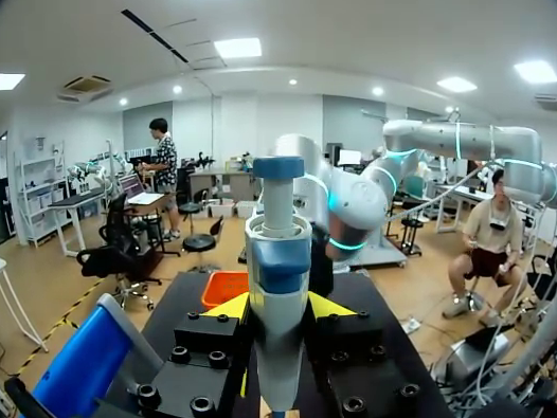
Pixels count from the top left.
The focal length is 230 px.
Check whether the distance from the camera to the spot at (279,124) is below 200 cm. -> nope
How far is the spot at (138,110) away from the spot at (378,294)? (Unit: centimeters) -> 653.0 cm
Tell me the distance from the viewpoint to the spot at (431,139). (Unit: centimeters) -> 44.5 cm
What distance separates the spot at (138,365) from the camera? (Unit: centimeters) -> 33.9 cm
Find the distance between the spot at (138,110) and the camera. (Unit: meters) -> 4.781 m
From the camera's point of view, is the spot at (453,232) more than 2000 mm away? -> yep
